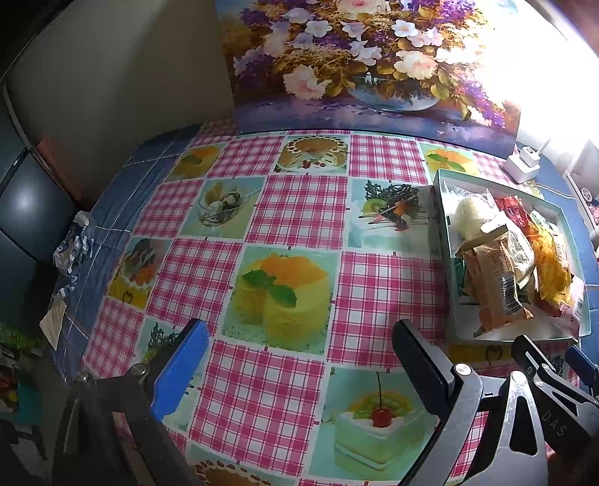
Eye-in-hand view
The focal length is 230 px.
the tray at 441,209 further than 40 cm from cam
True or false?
False
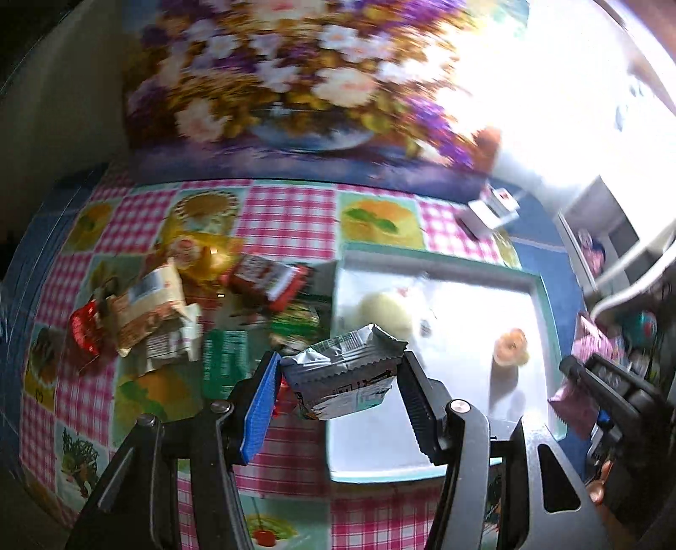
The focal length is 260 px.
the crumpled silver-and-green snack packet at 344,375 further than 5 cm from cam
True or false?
True
